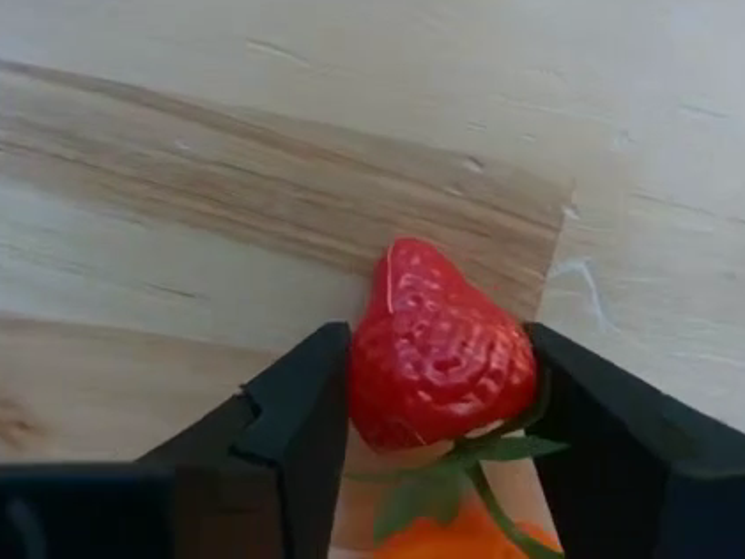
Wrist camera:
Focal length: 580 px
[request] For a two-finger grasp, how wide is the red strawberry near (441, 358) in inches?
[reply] 1.1
